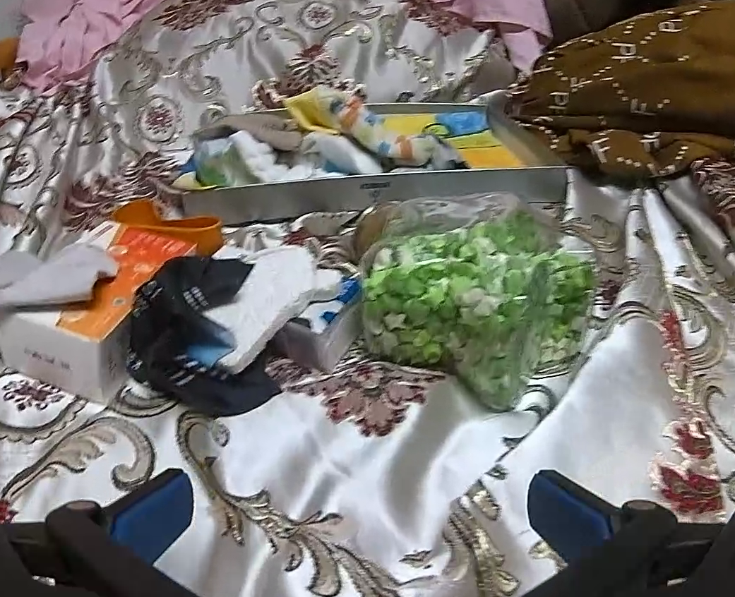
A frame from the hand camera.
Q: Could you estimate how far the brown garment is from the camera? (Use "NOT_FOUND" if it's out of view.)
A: From where the picture was taken, the brown garment is about 43.7 cm away.
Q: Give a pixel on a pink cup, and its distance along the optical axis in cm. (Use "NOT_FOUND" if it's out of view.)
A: NOT_FOUND
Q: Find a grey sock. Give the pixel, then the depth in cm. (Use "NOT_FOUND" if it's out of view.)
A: (37,281), 25.7 cm
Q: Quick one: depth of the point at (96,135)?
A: Looking through the camera, the point at (96,135) is about 54.4 cm away.
